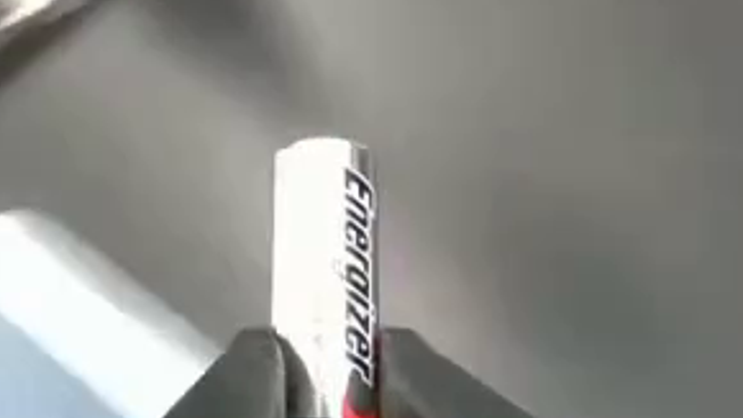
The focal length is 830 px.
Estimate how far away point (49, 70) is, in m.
0.47
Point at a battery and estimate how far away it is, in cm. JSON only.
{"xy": [324, 288], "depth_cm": 10.0}
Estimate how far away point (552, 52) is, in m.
0.34
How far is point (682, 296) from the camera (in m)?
0.28
